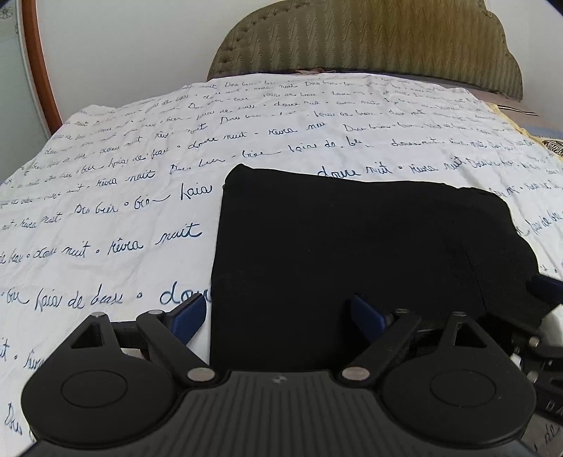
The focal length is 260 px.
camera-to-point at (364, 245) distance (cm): 19.2
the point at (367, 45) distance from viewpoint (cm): 89.0
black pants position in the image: (352, 253)
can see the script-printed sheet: Yep.
